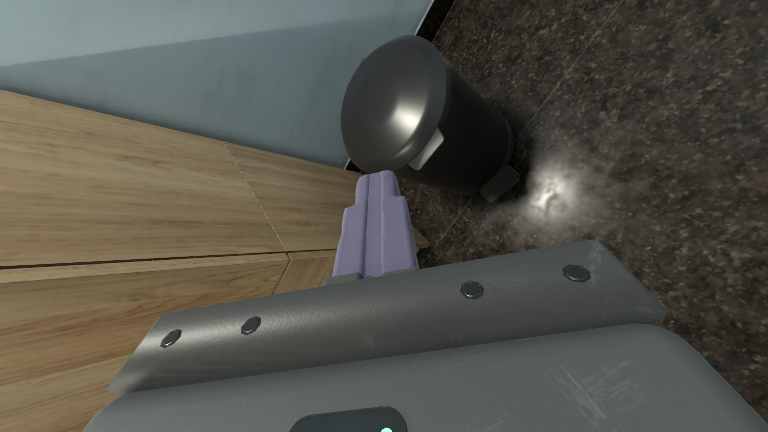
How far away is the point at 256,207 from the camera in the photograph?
1.774ft

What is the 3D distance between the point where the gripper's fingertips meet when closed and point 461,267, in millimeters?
94

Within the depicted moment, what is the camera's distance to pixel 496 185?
0.69 meters

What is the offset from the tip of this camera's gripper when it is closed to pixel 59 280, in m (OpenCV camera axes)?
(-0.322, 0.080, 0.127)

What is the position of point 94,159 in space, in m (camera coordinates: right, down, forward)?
(-0.444, -0.087, 0.427)

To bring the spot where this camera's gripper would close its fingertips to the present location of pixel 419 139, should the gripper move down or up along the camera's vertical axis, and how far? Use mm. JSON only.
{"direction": "up", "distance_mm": 109}

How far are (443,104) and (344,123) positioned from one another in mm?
210

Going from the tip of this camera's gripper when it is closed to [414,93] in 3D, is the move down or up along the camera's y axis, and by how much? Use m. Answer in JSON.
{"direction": "up", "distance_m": 0.180}

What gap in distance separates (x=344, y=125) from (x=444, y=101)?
21.1 cm

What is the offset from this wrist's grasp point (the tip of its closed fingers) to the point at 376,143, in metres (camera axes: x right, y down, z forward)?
(-0.011, -0.113, 0.339)

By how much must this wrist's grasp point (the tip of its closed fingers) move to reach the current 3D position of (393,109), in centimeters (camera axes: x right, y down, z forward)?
(1.8, -16.2, 31.0)

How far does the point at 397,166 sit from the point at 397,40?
0.22 metres

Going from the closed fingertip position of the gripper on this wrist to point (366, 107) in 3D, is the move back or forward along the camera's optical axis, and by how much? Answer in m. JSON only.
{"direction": "forward", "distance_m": 0.349}

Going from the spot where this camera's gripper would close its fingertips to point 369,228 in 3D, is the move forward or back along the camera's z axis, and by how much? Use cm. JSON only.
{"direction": "back", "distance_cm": 4.5}

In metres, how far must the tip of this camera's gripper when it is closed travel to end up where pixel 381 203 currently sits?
0.04

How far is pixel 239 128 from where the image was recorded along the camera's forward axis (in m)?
0.71

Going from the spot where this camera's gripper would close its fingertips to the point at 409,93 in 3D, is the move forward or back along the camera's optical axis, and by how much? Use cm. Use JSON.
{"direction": "forward", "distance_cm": 29.6}

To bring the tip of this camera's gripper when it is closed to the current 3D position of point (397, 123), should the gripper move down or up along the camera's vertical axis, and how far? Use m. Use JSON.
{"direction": "up", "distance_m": 0.138}

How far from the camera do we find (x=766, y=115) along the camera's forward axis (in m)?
0.45

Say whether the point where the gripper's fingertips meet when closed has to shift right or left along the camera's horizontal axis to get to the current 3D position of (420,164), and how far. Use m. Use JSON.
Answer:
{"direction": "right", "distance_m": 0.063}
